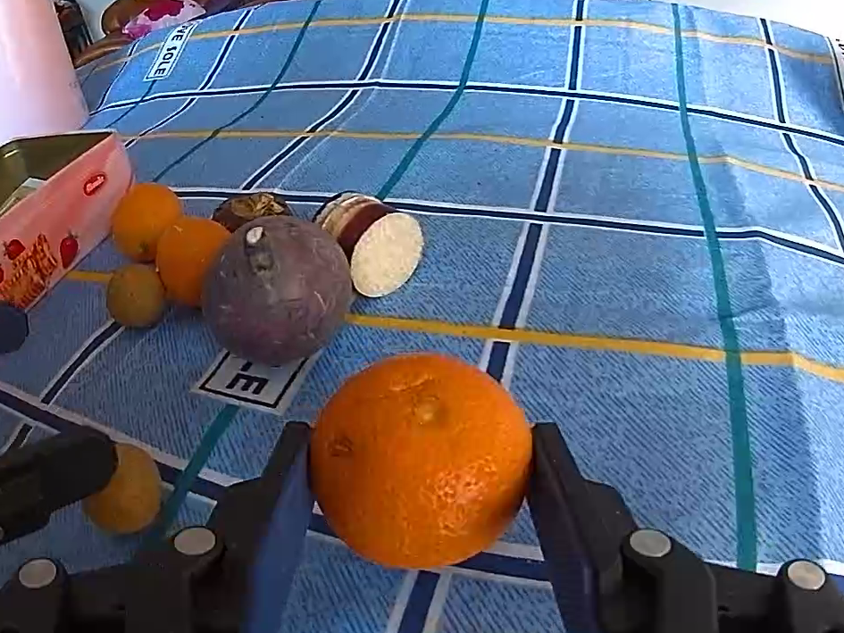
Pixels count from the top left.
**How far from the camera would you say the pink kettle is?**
The depth is 13.7 inches.

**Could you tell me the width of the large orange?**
I'd estimate 1.7 inches.

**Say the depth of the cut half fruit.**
7.7 inches from the camera.

